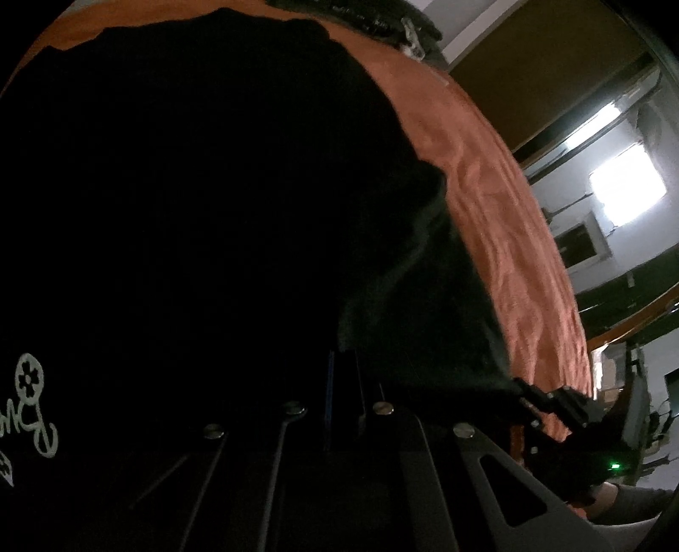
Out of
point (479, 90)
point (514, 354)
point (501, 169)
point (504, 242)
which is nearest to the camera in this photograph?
point (514, 354)

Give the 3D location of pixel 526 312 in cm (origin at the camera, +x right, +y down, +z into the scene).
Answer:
(25.0, 3.6, 28.5)

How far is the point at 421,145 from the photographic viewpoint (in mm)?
288

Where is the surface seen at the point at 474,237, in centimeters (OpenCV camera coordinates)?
(15.6, -5.6, 27.1)

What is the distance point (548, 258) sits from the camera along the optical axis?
40.6cm

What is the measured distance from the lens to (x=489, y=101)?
792 mm

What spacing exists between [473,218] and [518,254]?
0.387ft

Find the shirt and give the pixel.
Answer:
[211, 191]

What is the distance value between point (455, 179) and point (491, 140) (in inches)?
12.99

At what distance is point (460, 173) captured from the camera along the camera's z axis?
0.32m

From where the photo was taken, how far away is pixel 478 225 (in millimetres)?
285

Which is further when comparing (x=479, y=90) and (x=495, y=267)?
(x=479, y=90)

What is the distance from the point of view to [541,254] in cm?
38.4

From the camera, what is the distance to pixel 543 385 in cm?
26.1

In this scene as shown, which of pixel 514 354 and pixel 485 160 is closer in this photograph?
pixel 514 354

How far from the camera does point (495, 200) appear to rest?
350mm

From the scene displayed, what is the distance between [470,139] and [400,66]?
8.14 inches

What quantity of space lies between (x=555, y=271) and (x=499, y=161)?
0.26 metres
